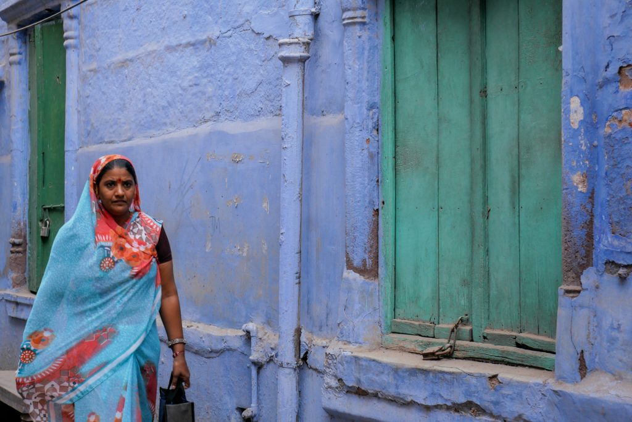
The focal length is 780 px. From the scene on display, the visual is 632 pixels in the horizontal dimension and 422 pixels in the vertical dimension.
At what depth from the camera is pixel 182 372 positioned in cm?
362

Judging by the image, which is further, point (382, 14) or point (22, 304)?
point (22, 304)

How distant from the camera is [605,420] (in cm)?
285

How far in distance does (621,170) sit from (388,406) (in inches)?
60.0

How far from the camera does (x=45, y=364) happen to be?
3.71 metres

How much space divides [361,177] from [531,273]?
3.25ft

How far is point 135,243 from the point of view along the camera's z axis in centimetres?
378

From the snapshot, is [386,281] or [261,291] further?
[261,291]

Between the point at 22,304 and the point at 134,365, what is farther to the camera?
the point at 22,304

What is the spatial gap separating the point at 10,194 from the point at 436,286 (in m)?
5.21

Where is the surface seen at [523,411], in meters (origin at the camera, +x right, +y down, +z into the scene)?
(0.83, 0.80, 3.13)

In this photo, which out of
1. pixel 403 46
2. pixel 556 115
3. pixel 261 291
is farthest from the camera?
pixel 261 291

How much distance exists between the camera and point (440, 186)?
3732 millimetres

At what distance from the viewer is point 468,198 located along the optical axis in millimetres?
3639

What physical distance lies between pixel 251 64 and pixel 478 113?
1665 millimetres

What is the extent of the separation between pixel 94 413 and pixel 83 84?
143 inches

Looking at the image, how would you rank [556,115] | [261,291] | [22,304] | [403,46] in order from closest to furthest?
[556,115] < [403,46] < [261,291] < [22,304]

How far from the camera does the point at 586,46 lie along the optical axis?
304 cm

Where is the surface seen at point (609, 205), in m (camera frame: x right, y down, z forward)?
(1.11, -0.02, 2.96)

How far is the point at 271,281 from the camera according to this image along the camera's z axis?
15.0 feet

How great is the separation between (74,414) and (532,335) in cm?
211

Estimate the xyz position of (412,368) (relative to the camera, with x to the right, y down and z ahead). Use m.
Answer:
(0.44, 0.71, 3.54)

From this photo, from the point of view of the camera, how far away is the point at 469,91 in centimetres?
364
